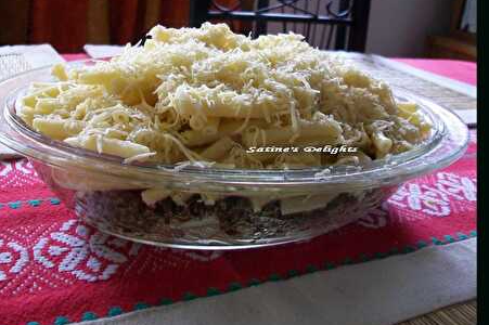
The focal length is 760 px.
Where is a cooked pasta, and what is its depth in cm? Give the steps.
Pixel: (222, 104)
Edge pixels: (21, 98), (421, 114)
Apparent size = √((421 − 21)² + (114 − 98)²) = 400 px
True size ≈ 28.1 cm
Distance = focal length × true size / apparent size = 760 × 28.1 / 400 = 53.4 cm
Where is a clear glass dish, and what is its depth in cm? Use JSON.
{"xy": [229, 186], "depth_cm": 45.8}
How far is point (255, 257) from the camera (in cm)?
53.0
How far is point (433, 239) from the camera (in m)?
0.57
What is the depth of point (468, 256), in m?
0.55
